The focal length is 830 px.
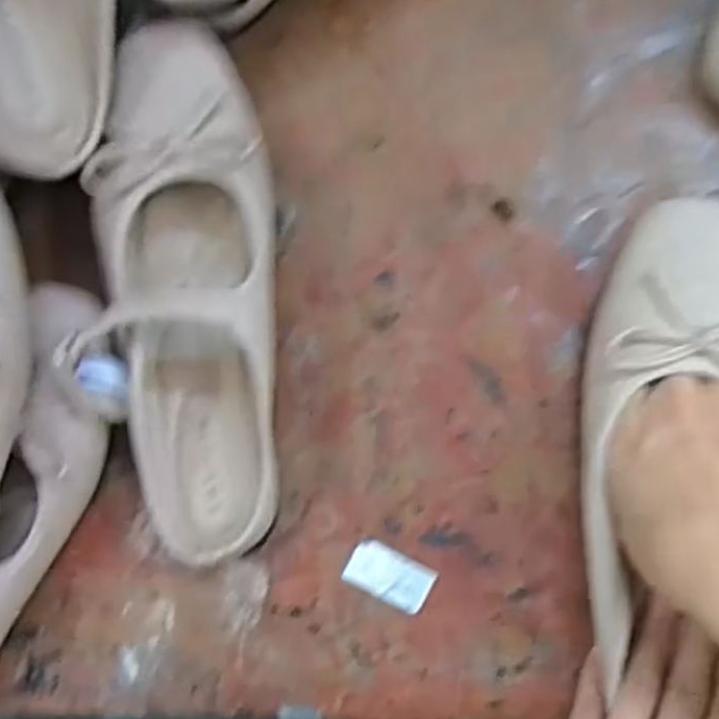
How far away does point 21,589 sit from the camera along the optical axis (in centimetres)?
39.2

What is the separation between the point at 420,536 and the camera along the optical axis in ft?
1.269

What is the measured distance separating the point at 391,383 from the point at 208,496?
10.2 centimetres

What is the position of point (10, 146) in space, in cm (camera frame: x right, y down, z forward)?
(-14.4, -8.6, 37.3)

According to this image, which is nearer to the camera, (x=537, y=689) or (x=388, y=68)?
(x=537, y=689)

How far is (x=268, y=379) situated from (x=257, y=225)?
70 mm

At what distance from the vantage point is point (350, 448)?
40.0 cm

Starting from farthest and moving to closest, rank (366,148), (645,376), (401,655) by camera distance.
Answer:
1. (366,148)
2. (401,655)
3. (645,376)

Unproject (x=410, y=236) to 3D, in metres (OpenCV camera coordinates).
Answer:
(0.025, -0.057, 0.406)

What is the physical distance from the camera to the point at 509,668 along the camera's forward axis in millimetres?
371

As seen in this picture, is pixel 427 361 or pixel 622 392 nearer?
pixel 622 392

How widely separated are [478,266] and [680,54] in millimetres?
132

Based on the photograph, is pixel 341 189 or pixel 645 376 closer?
pixel 645 376

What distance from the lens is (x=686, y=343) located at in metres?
0.335

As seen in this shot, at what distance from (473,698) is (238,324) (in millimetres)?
202

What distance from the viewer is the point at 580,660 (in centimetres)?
36.1

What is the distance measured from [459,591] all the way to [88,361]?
0.655 feet

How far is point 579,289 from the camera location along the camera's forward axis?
1.266ft

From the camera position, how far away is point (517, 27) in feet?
1.339

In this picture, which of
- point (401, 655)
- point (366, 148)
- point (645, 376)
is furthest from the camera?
point (366, 148)

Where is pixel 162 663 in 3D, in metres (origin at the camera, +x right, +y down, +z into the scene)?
(-0.099, 0.152, 0.406)

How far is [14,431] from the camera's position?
37.5 cm

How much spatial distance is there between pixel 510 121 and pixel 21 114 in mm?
214
